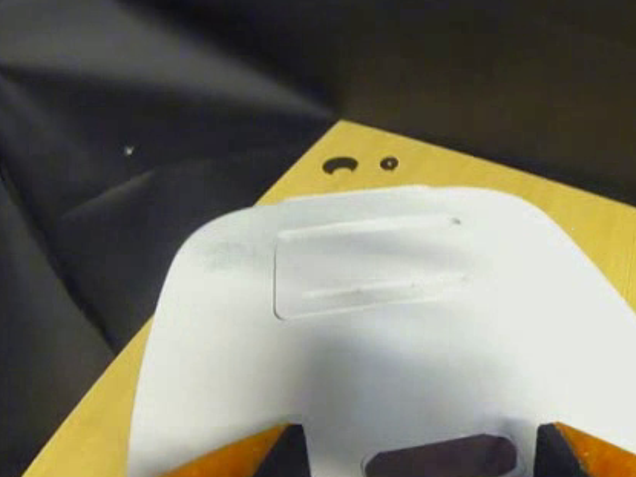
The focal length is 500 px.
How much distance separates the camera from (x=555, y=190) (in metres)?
0.56

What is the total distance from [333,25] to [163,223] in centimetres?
48.3

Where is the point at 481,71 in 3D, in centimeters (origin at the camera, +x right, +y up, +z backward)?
(15.4, 18.7, -43.4)

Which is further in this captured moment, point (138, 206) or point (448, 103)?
point (138, 206)

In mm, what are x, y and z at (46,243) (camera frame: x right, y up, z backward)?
(-441, -10, -706)

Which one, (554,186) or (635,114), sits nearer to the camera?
(635,114)

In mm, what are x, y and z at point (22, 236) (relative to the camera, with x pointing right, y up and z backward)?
(-475, 0, -680)

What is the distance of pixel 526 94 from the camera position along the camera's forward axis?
43.2 cm

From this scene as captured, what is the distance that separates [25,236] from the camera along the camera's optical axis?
68.2 cm

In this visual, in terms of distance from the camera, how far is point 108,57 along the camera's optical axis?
0.59 meters

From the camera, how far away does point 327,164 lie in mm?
649

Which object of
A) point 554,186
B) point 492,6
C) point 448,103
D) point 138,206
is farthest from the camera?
point 138,206

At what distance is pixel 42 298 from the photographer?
2.336 ft

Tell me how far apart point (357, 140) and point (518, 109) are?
259 millimetres

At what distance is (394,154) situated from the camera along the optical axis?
2.108ft

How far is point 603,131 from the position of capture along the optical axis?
0.42 metres

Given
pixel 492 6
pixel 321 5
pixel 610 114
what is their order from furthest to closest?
pixel 321 5 > pixel 610 114 > pixel 492 6

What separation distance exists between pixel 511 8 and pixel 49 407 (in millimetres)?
929

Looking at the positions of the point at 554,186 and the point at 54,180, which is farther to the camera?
the point at 54,180

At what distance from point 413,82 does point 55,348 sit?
0.72m

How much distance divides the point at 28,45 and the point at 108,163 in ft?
0.82

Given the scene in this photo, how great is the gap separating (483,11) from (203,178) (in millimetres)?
536

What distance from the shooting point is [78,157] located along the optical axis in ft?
2.27
